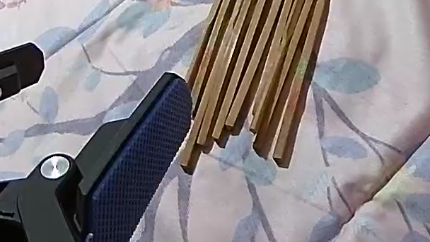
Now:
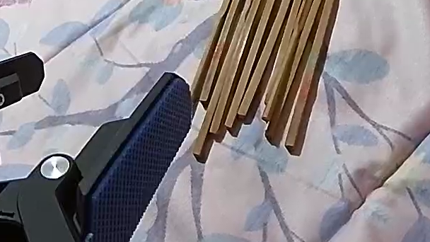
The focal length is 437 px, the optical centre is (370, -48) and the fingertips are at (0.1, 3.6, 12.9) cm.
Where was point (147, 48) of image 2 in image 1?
[135, 55]
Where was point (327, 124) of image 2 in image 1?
[315, 135]
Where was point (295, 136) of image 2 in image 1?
[283, 148]
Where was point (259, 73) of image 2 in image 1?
[247, 83]
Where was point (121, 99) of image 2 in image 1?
[109, 107]
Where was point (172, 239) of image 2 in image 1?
out of view
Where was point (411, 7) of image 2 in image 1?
[403, 13]
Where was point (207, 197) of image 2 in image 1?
[194, 208]
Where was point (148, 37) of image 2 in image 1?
[136, 44]
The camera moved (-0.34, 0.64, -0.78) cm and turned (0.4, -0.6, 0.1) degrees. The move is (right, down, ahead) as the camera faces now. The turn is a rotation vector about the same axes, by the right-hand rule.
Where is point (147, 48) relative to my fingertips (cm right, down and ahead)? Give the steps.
Match in image 1: (135, 55)
Lens distortion: too large to triangulate
Depth ≈ 29.6 cm
Right of the camera ≈ -17.0 cm
Down from the camera ≈ 7.3 cm
Offset = (right, down, depth) - fingertips = (-17.0, 7.3, 29.6) - (0.1, 3.6, 12.9) = (-17.1, 3.7, 16.7) cm
Between the fingers? no
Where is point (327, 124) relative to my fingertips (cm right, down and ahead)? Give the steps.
Match in image 1: (315, 135)
Lens distortion: too large to triangulate
Depth ≈ 25.5 cm
Right of the camera ≈ -2.7 cm
Down from the camera ≈ 10.7 cm
Offset = (right, down, depth) - fingertips = (-2.7, 10.7, 25.5) - (0.1, 3.6, 12.9) = (-2.8, 7.1, 12.6) cm
Between the fingers? no
